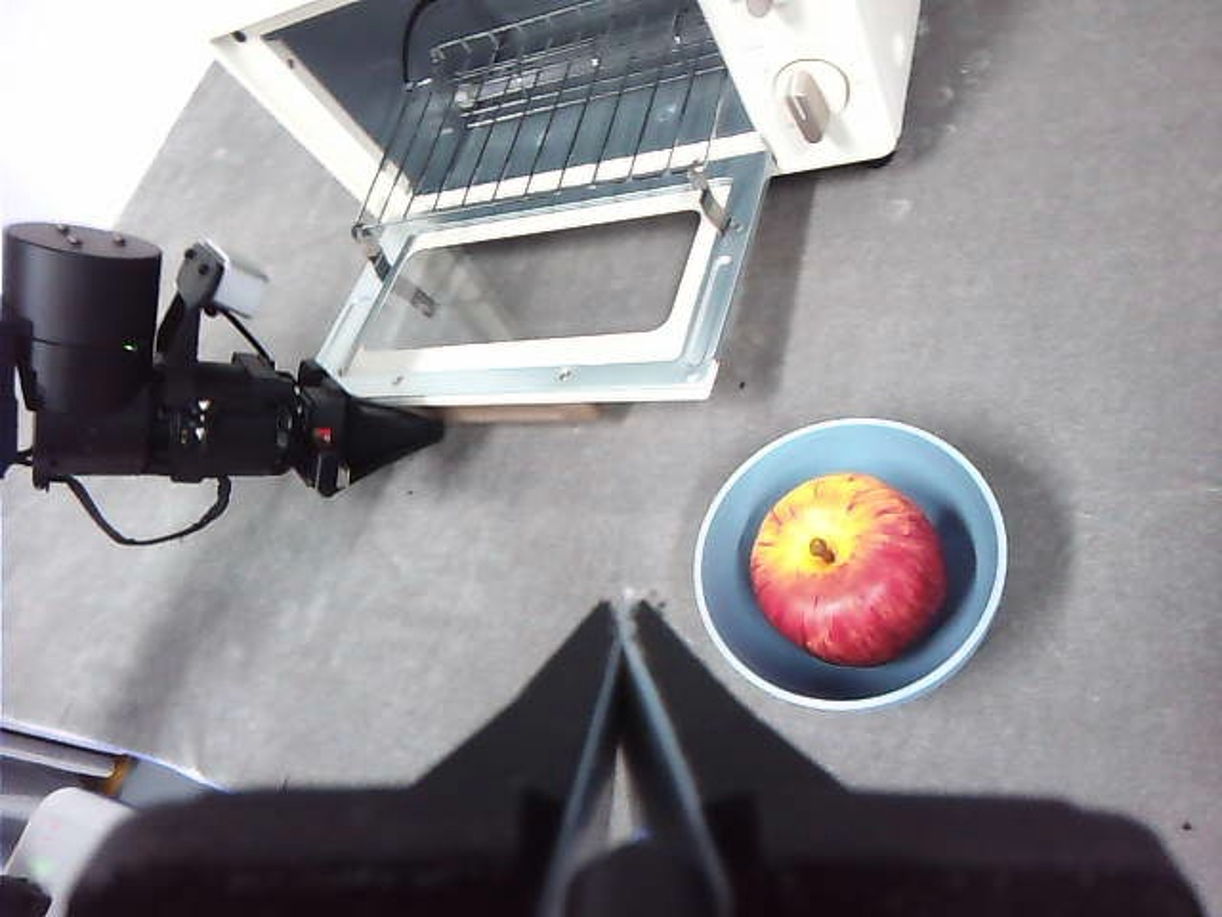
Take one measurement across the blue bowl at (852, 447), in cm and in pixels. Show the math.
True span ≈ 11.9 cm
Opposite edges: (815, 705), (886, 421)
Span in the image = √((886 − 815)² + (705 − 421)²) = 293 px
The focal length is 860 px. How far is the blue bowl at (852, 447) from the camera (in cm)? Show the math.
Distance = focal length × true span ÷ span in the image = 860 × 11.9 ÷ 293 = 34.9 cm
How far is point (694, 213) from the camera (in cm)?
54.5
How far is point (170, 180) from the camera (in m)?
0.921
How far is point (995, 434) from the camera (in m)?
0.391
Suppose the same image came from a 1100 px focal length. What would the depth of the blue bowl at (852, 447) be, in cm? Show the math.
Distance = focal length × true span ÷ span in the image = 1100 × 11.9 ÷ 293 = 44.7 cm
